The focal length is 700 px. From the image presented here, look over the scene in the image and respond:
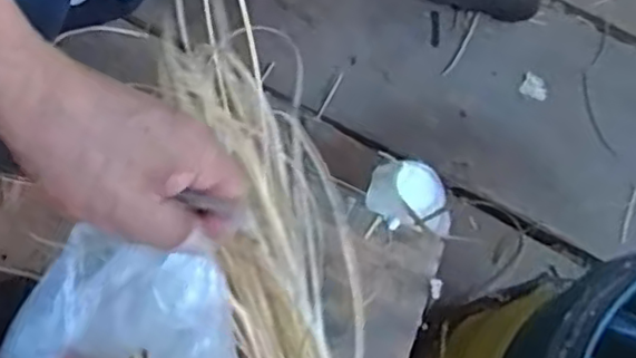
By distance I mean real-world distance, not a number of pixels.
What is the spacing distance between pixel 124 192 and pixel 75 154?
2.6cm

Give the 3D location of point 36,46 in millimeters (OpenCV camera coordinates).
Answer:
(-114, -53, 266)

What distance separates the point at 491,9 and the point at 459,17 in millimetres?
36

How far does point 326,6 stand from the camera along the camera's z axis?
83.1 cm

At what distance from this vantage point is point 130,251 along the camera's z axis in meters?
0.349

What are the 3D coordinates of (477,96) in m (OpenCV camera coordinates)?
(0.177, -0.099, 0.871)

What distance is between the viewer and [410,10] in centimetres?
85.2

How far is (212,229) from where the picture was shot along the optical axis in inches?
13.19

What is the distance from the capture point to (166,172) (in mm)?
296

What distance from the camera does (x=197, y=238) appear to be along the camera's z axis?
333 mm

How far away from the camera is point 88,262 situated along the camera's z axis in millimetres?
347

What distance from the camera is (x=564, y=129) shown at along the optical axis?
2.882ft

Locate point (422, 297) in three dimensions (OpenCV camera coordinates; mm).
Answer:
(61, 72, 484)

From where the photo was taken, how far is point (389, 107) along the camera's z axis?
0.844m
